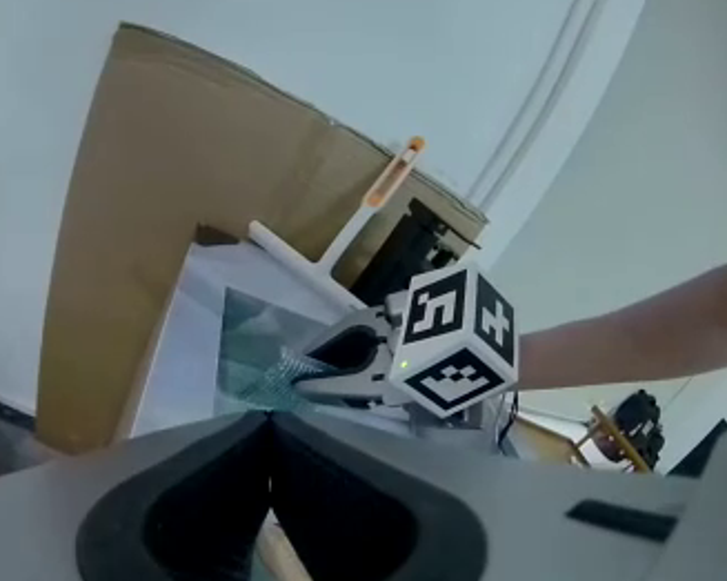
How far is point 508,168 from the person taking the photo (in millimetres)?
555

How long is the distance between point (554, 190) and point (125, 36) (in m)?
0.77

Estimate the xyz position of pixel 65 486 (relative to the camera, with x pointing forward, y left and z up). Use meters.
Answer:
(0.049, 0.059, -0.045)

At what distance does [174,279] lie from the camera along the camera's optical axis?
45.8cm

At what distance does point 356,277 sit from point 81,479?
1.571ft

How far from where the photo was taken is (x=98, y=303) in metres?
0.44

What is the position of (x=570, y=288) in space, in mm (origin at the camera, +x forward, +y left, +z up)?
(825, -512, -4)

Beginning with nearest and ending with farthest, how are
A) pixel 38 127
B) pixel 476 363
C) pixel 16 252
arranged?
pixel 476 363 < pixel 38 127 < pixel 16 252

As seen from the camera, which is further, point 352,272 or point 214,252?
point 352,272

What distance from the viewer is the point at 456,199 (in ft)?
1.73

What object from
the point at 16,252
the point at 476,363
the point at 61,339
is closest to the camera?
the point at 476,363

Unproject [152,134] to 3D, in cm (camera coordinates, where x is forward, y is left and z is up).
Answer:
(34.5, 26.5, 20.3)

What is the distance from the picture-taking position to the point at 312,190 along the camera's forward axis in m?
0.45

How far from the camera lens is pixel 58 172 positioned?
12.94 inches

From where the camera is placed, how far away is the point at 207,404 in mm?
214

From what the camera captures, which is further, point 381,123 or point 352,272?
point 352,272

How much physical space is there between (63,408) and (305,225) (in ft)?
2.26

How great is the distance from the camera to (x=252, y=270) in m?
0.39

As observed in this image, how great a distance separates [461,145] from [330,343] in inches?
15.10

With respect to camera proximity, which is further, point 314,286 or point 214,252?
point 314,286

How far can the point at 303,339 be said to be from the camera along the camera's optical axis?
0.41 metres

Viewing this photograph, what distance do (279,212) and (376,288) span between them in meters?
0.17

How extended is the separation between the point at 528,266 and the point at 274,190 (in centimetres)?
57.1
